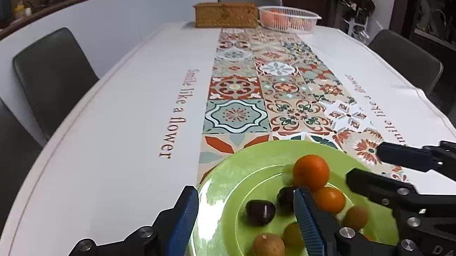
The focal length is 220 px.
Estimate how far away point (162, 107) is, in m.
0.355
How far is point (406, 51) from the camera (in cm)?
55.6
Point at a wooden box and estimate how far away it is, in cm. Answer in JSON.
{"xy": [210, 13], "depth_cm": 76.1}
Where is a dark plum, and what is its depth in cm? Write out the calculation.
Location: (259, 212)
Edges: (244, 211), (274, 214)
Apparent size = √((274 - 244)² + (214 - 211)²) = 30 px
Actual size ≈ 2.8 cm
Distance from the camera = focal length · actual size / apparent size = 220 · 2.8 / 30 = 20.5 cm
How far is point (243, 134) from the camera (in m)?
0.309
